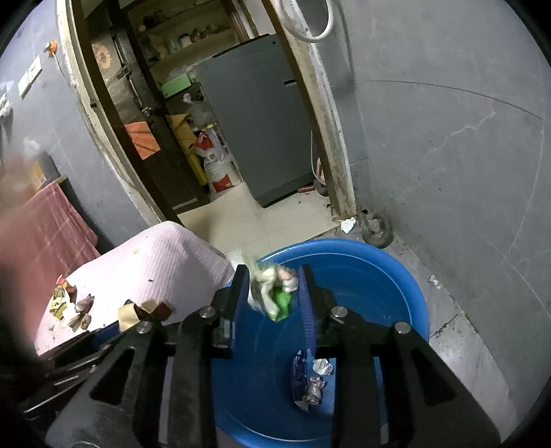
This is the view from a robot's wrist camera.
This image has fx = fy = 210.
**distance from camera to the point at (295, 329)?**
36.6 cm, roughly.

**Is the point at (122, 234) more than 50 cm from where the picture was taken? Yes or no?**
yes

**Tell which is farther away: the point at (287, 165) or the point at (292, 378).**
It's the point at (287, 165).

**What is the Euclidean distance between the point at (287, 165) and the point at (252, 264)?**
About 101.3 cm apart.

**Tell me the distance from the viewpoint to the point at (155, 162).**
Its depth is about 131.6 cm.

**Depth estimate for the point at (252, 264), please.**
Its depth is about 14.1 cm.

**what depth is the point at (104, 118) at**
Approximately 48.8 cm.

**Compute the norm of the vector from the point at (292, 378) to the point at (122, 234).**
76.1 cm or so.

